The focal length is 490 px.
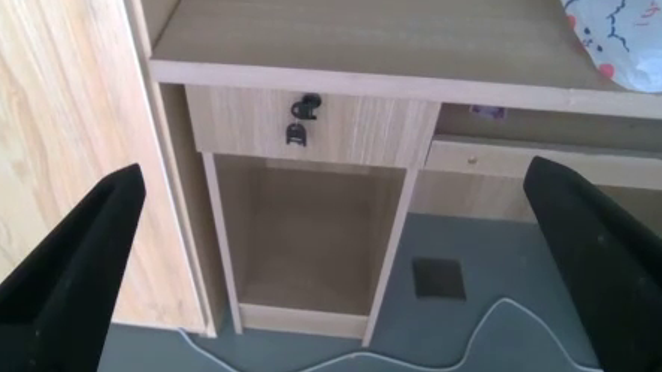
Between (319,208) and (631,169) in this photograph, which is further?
(319,208)

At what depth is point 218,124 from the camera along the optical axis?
1.733ft

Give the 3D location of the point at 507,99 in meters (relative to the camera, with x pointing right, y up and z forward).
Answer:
(0.164, 0.081, 0.486)

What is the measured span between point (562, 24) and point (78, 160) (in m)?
0.56

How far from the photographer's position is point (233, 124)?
52.7 centimetres

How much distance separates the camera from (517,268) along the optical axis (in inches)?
42.60

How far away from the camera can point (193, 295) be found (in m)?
0.76

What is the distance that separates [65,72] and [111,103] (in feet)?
0.17

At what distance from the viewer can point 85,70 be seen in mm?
466

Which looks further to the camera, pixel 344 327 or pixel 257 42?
pixel 344 327

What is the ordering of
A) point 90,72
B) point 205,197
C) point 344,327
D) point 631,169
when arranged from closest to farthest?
point 90,72, point 631,169, point 205,197, point 344,327

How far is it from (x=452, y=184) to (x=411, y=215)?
0.12 metres

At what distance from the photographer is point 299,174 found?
104.5 centimetres

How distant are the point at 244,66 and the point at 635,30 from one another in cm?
34.0

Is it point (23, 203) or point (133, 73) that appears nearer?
point (133, 73)

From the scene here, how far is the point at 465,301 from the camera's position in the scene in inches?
40.09

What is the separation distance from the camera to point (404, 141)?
1.773 feet

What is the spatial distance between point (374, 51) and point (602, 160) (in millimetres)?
276

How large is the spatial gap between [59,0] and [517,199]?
37.89 inches

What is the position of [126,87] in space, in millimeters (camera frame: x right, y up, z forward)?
(-205, 98, 479)

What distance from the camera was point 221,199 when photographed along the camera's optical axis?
64.2 cm

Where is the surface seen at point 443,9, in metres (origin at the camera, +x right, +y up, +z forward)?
(0.120, 0.193, 0.562)

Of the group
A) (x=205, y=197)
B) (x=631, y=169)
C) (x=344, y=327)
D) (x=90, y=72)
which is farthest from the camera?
(x=344, y=327)
